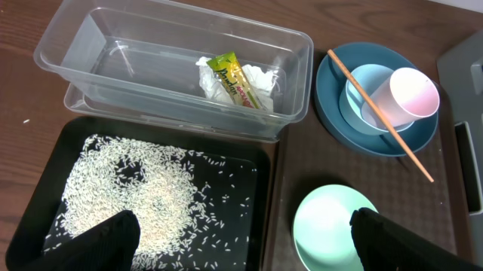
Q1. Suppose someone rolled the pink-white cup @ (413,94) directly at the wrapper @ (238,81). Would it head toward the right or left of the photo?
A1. left

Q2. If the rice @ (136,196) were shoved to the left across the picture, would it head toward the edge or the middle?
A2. the edge

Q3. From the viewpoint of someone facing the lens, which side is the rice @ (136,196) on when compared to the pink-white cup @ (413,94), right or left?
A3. right

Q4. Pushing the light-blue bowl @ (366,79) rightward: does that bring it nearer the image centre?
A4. no

